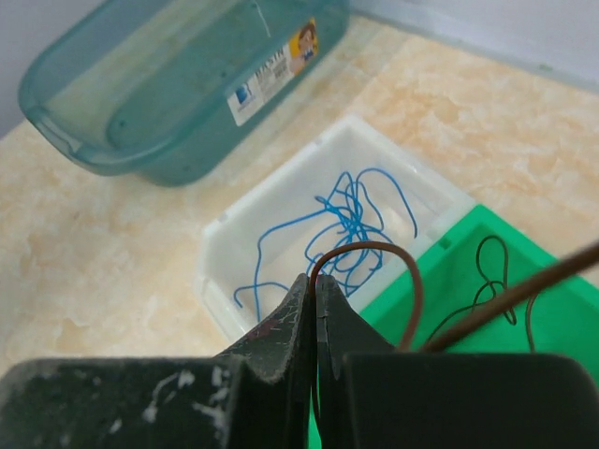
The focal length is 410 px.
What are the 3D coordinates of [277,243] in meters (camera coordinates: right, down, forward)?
(-0.017, 0.016, 0.337)

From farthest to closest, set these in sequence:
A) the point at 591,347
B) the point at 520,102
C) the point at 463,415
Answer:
the point at 520,102 → the point at 591,347 → the point at 463,415

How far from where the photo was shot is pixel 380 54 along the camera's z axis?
441 mm

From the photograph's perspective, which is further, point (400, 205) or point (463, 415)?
point (400, 205)

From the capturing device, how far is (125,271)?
15.29 inches

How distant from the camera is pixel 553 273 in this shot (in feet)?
0.690

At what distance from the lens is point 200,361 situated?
0.034 m

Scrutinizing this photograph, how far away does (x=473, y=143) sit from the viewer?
1.161 ft

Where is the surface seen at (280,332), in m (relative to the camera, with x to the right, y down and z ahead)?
(-0.004, 0.024, 0.090)

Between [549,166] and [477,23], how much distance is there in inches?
7.32

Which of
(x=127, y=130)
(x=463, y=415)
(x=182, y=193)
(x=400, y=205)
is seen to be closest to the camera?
(x=463, y=415)

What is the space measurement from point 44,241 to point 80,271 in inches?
2.71

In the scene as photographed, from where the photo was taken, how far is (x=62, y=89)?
463 mm

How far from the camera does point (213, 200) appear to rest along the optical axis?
1.319ft

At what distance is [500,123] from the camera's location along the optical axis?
35.6cm

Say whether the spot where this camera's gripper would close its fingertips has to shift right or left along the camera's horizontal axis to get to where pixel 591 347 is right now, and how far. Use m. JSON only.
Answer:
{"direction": "right", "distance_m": 0.158}

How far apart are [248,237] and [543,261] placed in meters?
0.197

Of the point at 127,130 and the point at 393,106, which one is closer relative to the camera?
the point at 393,106

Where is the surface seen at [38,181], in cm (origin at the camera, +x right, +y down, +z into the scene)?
(-29.9, -4.9, 48.6)

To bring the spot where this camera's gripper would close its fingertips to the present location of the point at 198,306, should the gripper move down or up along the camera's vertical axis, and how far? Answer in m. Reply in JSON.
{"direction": "down", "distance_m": 0.048}

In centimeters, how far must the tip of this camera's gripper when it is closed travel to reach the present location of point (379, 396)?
11.8

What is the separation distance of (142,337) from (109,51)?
1.286 feet

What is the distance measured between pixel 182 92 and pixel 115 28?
0.133 m

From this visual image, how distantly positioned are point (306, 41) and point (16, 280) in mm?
374

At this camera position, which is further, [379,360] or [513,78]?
[513,78]

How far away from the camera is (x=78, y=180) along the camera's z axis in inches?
18.51

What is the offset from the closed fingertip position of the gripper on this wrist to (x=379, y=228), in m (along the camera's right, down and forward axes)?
(0.060, -0.018, 0.183)
